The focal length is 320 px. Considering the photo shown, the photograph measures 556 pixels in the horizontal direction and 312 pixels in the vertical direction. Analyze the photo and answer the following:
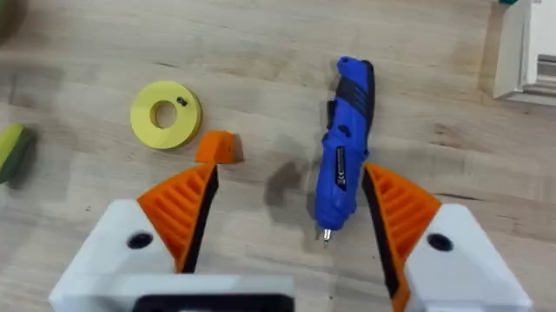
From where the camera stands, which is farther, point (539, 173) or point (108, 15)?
point (108, 15)

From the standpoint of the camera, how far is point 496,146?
0.384m

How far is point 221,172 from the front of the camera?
41.1cm

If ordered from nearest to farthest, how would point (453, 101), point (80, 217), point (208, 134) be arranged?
1. point (208, 134)
2. point (453, 101)
3. point (80, 217)

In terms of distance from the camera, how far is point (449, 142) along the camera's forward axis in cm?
38.9

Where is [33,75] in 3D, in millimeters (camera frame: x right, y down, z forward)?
(-349, -106, 445)

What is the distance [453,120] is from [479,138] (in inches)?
1.48

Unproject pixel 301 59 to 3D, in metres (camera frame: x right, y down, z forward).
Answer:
(0.025, -0.119, 0.412)

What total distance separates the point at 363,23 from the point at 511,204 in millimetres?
286

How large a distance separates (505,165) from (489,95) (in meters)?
0.087

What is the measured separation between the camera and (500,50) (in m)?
0.386

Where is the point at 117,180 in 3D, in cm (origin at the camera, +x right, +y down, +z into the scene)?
(-22.0, 4.0, 42.4)

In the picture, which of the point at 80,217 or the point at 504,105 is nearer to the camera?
the point at 504,105

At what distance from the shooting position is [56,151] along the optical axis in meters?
0.435

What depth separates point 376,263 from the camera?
1.271 feet

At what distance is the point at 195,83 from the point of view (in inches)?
16.64

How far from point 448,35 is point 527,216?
239mm

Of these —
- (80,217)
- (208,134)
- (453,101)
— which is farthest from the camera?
(80,217)

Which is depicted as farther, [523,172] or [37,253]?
[37,253]

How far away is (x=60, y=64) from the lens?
1.452ft

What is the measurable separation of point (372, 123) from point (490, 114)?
0.465 ft

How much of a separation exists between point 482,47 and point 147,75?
17.06 inches

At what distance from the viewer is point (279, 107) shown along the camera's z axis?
0.410 m
